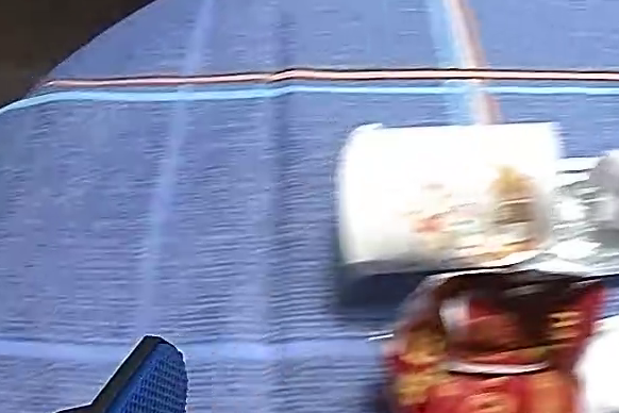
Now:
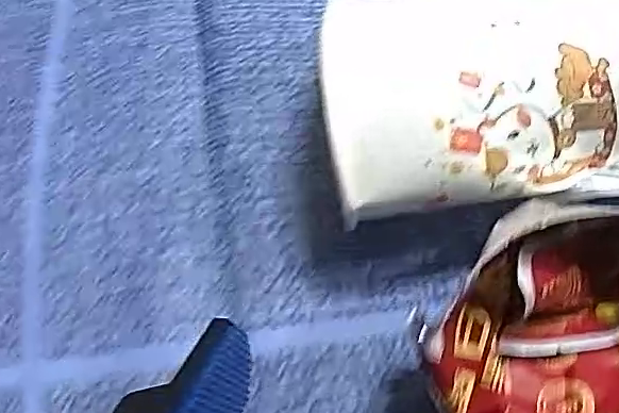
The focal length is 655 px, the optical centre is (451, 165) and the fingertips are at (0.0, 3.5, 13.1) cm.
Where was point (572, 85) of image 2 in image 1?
[505, 192]
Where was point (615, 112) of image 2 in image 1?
[536, 211]
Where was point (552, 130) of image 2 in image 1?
[492, 221]
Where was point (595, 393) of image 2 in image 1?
[517, 403]
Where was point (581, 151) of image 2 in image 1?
[515, 237]
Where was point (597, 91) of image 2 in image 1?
[522, 196]
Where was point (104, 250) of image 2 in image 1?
[196, 283]
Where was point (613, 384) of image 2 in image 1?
[530, 398]
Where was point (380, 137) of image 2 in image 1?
[375, 220]
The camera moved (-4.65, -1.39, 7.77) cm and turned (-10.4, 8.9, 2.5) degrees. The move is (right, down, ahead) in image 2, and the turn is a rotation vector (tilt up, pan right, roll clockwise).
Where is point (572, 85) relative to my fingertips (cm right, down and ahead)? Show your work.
Same point in image 1: (505, 192)
Lens distortion: small
Without the rotation = (505, 192) rotated by (10.4, -8.9, -2.5) degrees = (401, 72)
Shift in x = 401 - 572 = -171 px
Pixels from centre = 401 - 451 = -50 px
Depth = (focal length × move right - pixels from centre × move ahead) / shift = (655 × (-4.65) - (-50) × 7.77) / (-171) = (-3045.75 - (-388.5)) / (-171) = -2657.25 / (-171) = 15.5 cm
Right of the camera = (x - centre x) × depth / focal length = (572 - 451) × 15.5 / 655 = 2.9 cm
Down from the camera = (y - centre y) × depth / focal length = (85 - 165) × 15.5 / 655 = -1.9 cm
Offset = (right, down, depth) - fingertips = (2.9, -1.9, 15.5) - (0.0, 3.5, 13.1) = (2.9, -5.4, 2.4) cm
Is that point where the fingertips would close? no
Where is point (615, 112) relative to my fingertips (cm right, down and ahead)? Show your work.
Same point in image 1: (536, 211)
Lens distortion: small
Without the rotation = (536, 211) rotated by (10.4, -8.9, -2.5) degrees = (433, 90)
Shift in x = 433 - 615 = -182 px
Pixels from centre = 433 - 451 = -18 px
Depth = (focal length × move right - pixels from centre × move ahead) / shift = (655 × (-4.65) - (-18) × 7.77) / (-182) = (-3045.75 - (-139.86)) / (-182) = -2905.89 / (-182) = 16.0 cm
Right of the camera = (x - centre x) × depth / focal length = (615 - 451) × 16.0 / 655 = 4.0 cm
Down from the camera = (y - centre y) × depth / focal length = (112 - 165) × 16.0 / 655 = -1.3 cm
Offset = (right, down, depth) - fingertips = (4.0, -1.3, 16.0) - (0.0, 3.5, 13.1) = (4.0, -4.8, 2.9) cm
Is that point where the fingertips would close? no
